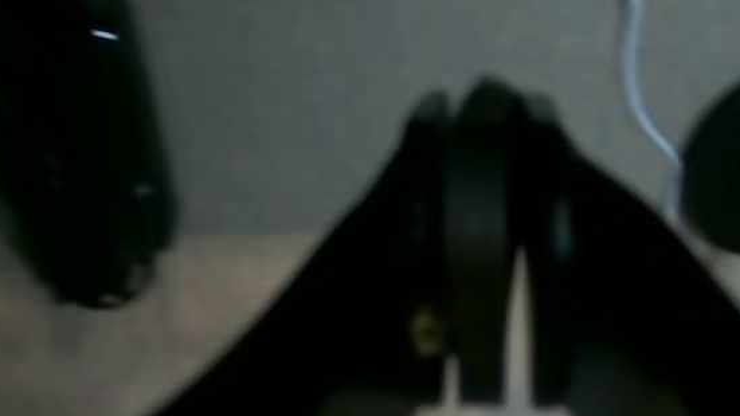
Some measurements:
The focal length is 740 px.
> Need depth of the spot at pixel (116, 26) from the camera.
Around 447 mm.
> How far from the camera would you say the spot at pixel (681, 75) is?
Around 482 mm.
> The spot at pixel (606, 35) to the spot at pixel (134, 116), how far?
Around 298 mm.
